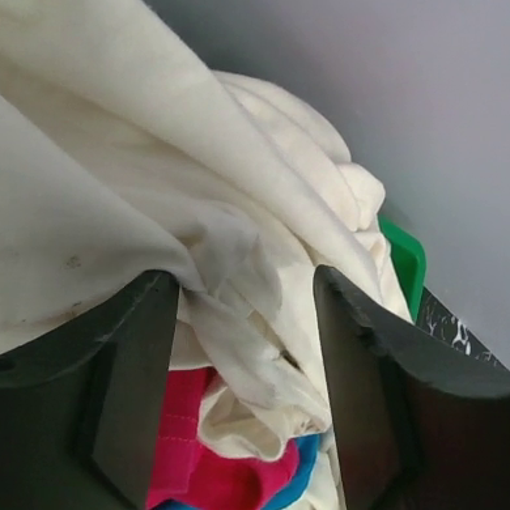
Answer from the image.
For the fingers to line up with the blue t-shirt at pixel (289, 485), the hand should shift 1.9 cm to the right.
For the fingers to line up with the cream t-shirt at pixel (28, 152), the hand should shift 5.5 cm to the left.
For the fingers to line up with the magenta-red t-shirt at pixel (211, 467), the hand should shift 1.4 cm to the left.
Along the gripper's pointing direction, the cream t-shirt at pixel (28, 152) lies ahead of the fingertips by 1.3 cm.
